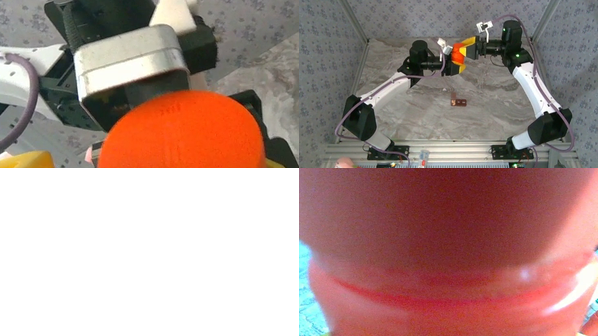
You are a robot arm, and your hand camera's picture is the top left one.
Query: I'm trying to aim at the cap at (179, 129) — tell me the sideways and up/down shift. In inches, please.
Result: Left: 0.1 inches, then up: 0.3 inches.
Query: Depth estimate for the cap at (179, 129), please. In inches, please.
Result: 3.8 inches.
